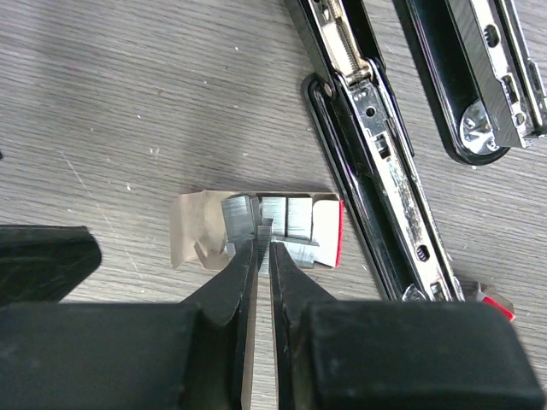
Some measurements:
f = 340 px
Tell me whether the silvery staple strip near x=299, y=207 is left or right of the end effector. right
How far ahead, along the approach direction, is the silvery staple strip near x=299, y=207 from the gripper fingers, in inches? 1.0 inches
